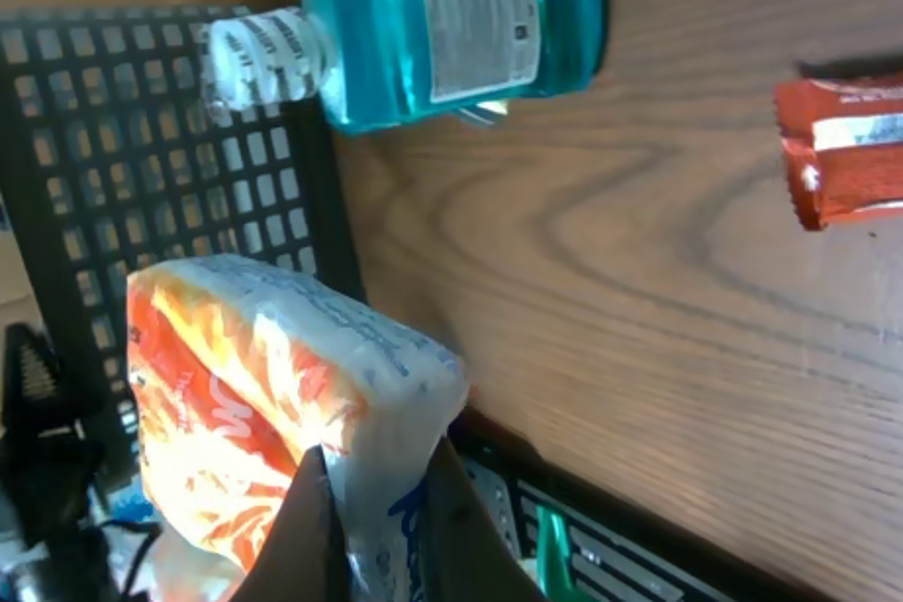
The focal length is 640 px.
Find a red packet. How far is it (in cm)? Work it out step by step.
Position in the image: (890, 136)
Edges: (885, 77), (898, 212)
Size in pixels = sqrt((898 - 885)**2 + (212 - 77)**2) = 136 px
Physical size ~ 4.1 cm
Depth = focal length * physical size / size in pixels = 640 * 4.1 / 136 = 19.3 cm
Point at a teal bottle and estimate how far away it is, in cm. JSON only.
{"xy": [437, 26], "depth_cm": 24.5}
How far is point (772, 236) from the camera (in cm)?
24.5
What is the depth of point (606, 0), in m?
0.282
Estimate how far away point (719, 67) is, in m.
0.245
